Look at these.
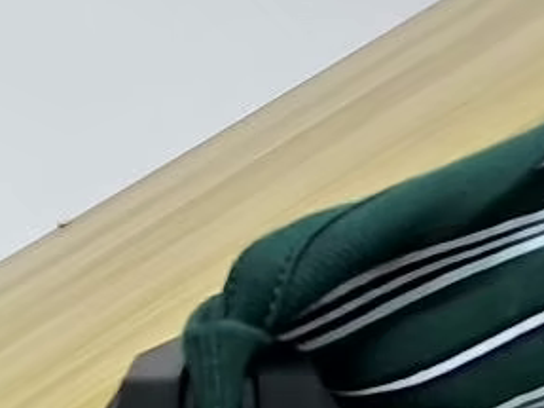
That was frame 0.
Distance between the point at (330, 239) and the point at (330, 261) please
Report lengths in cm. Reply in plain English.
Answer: Looks like 0.3 centimetres.
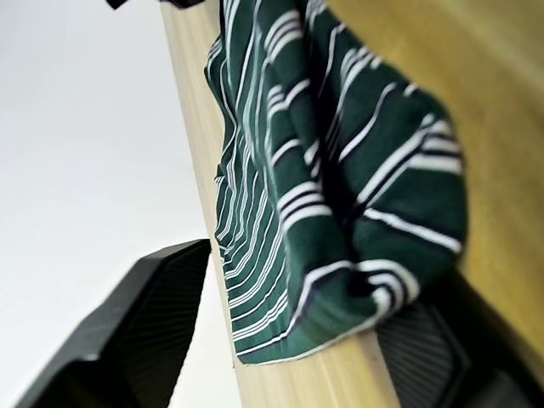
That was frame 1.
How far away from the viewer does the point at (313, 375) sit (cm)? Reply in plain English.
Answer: About 17.8 centimetres.
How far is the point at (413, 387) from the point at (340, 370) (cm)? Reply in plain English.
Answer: Just about 8.3 centimetres.
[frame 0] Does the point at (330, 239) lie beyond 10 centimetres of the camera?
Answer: nope
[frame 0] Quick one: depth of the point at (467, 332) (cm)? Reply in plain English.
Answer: 9.7 centimetres or so.
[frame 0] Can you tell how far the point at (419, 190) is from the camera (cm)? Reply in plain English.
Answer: Approximately 9.5 centimetres.
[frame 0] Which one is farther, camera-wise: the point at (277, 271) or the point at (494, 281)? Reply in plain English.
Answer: The point at (494, 281) lies farther out.
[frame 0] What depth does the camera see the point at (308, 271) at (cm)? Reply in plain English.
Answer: It's 8.2 centimetres away.
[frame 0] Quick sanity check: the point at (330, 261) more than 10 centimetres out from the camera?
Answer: nope
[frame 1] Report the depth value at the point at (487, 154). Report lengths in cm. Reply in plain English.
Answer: It's roughly 6.2 centimetres from the lens.
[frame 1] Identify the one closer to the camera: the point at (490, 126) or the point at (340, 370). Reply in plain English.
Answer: The point at (490, 126) is nearer the lens.
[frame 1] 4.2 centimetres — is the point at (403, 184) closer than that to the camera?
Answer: nope
